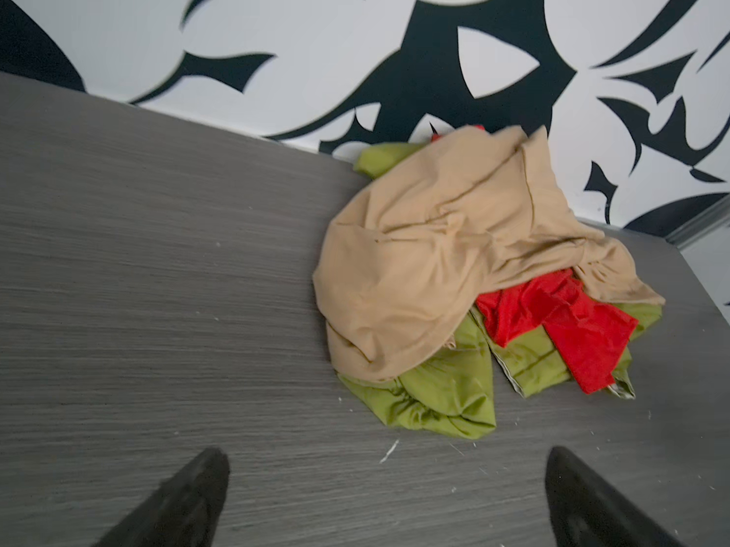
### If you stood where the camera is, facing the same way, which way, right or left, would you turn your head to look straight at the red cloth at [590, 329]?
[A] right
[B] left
A

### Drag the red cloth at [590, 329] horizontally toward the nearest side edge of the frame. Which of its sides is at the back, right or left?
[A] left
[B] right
A

